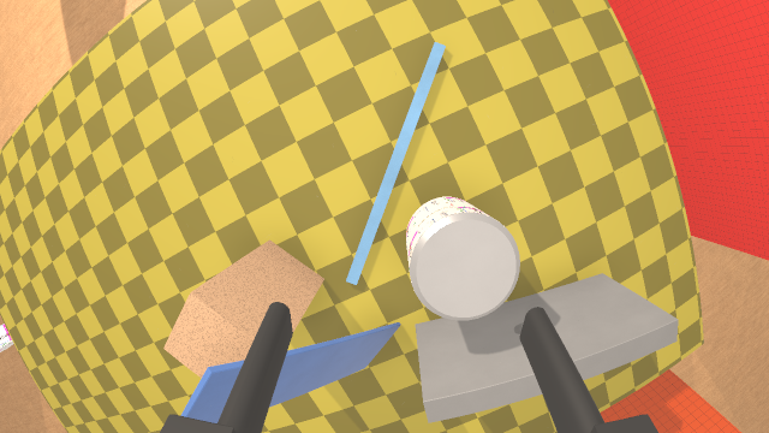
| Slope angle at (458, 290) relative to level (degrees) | 0 |
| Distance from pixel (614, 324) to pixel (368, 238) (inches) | 8.8 |
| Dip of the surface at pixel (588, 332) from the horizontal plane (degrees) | 90 |
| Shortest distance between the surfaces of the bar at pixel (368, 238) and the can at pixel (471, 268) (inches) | 1.0 |
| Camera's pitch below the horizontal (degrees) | 81 |
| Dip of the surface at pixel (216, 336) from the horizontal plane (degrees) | 0 |
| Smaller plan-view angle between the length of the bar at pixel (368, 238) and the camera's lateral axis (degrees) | 70 |
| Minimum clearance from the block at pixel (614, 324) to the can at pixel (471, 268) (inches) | 1.7 |
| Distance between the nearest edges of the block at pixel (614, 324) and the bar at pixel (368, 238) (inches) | 2.8 |
